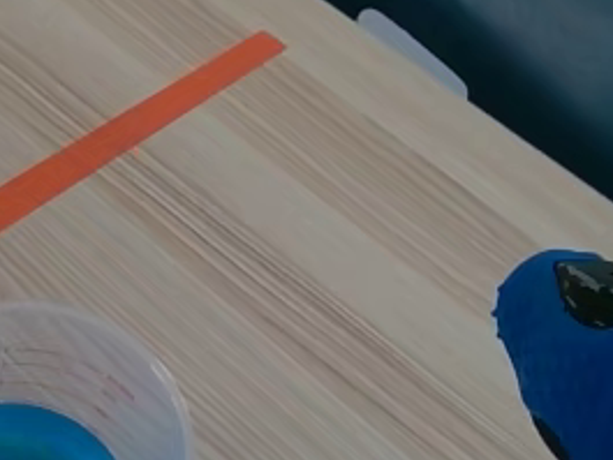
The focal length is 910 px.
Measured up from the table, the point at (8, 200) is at 0.0 cm.
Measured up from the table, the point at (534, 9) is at 2.7 cm.
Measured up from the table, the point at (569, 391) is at 24.7 cm.
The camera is 32.1 cm above the table.
